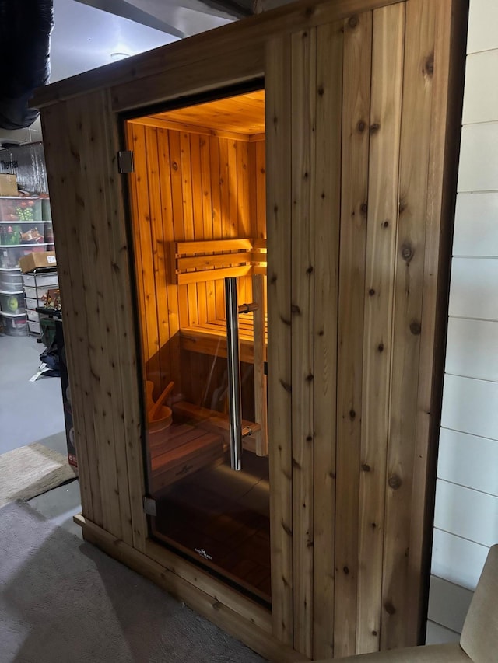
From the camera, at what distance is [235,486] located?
7.74ft

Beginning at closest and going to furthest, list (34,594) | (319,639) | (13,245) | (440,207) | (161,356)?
1. (440,207)
2. (319,639)
3. (34,594)
4. (161,356)
5. (13,245)

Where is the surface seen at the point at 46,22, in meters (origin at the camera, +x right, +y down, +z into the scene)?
(-1.14, -1.74, 2.79)

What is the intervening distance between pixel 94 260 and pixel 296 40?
46.7 inches

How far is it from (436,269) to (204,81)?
93cm

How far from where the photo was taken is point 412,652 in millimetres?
1098

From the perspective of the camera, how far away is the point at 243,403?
2121 mm

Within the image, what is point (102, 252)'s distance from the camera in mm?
2023

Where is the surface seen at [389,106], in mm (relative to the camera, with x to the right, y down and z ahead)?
(331, -529, 1169)

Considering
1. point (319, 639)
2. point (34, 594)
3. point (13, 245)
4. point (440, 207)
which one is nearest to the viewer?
point (440, 207)

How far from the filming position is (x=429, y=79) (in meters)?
1.10

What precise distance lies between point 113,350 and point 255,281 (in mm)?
683

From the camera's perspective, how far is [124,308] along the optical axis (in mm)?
2002

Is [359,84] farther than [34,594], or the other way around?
[34,594]

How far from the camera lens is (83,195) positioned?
6.66ft

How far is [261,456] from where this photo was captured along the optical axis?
6.84 ft

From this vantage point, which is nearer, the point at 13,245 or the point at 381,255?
the point at 381,255

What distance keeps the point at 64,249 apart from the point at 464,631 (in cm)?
199

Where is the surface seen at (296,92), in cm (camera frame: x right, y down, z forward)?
(13, -64, 132)

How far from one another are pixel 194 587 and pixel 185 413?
89 centimetres

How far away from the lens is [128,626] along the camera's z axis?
1.97m

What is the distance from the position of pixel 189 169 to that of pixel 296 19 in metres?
1.56
